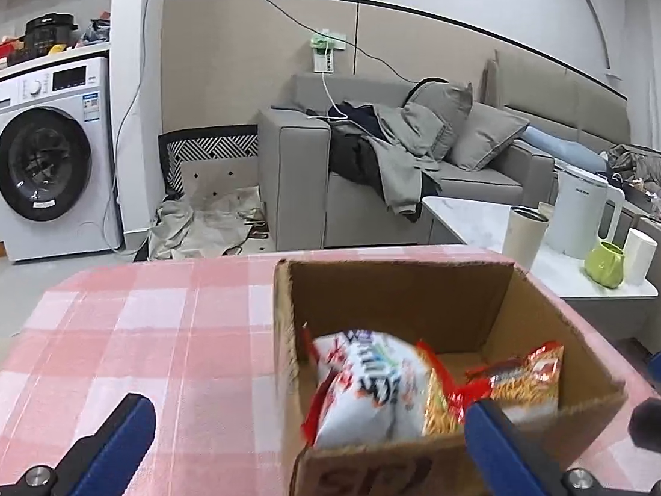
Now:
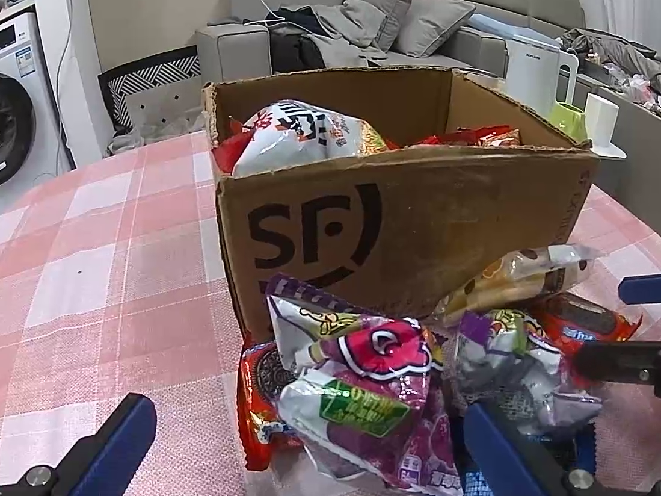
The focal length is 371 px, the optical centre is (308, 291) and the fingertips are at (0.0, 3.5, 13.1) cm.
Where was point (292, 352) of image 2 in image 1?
out of view
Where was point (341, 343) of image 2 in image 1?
out of view
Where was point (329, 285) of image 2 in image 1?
out of view
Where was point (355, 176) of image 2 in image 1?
[415, 454]
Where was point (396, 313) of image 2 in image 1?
out of view
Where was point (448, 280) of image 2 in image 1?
out of view
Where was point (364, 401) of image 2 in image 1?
out of view
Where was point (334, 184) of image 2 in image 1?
[397, 458]
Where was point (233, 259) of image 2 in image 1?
[298, 495]
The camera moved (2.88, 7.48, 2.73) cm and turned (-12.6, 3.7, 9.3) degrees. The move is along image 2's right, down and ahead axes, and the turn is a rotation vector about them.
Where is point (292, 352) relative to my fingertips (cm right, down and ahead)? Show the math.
Same point in image 1: out of view, so can't triangulate
Depth by eye ≈ 12.9 cm
Right of the camera = (x - centre x) * depth / focal length = (292 - 308) * 12.9 / 371 = -0.6 cm
Down from the camera = (y - centre y) * depth / focal length = (352 - 291) * 12.9 / 371 = 2.1 cm
Offset = (right, down, depth) - fingertips = (-0.6, 2.1, 12.9) - (0.0, 3.5, 13.1) = (-0.6, -1.4, -0.2) cm
Would closing now pinch that exact spot? maybe
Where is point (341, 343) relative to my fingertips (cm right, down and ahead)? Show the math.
Same point in image 1: out of view, so can't triangulate
Depth by eye ≈ 11.7 cm
Right of the camera = (x - centre x) * depth / focal length = (341 - 308) * 11.7 / 371 = 1.0 cm
Down from the camera = (y - centre y) * depth / focal length = (343 - 291) * 11.7 / 371 = 1.6 cm
Offset = (right, down, depth) - fingertips = (1.0, 1.6, 11.7) - (0.0, 3.5, 13.1) = (1.0, -1.9, -1.4) cm
Would closing now pinch that exact spot? no
